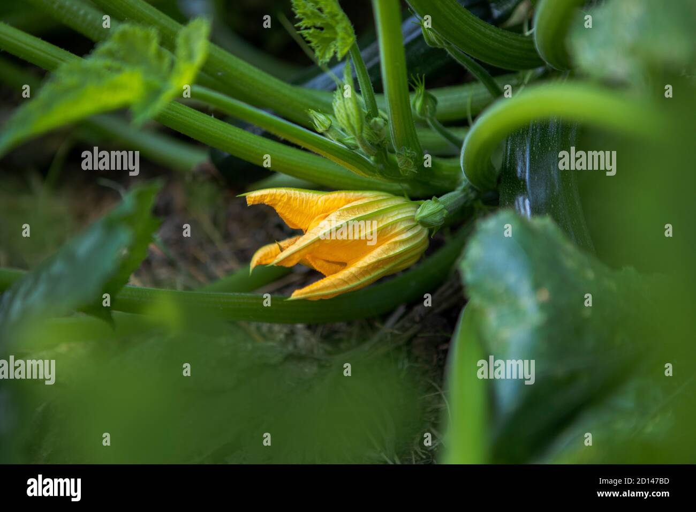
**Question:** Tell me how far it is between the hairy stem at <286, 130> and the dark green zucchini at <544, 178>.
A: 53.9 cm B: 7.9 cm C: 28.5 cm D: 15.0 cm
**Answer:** D

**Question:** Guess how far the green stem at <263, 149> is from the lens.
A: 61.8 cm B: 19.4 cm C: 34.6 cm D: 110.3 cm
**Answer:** A

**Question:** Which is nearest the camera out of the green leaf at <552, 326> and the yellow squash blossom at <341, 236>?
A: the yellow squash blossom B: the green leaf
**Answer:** B

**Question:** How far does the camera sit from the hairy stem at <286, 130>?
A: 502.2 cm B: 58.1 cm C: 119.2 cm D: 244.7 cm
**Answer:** B

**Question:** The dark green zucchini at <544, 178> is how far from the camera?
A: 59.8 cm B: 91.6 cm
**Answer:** A

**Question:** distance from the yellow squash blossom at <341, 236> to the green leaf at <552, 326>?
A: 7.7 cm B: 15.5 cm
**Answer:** B

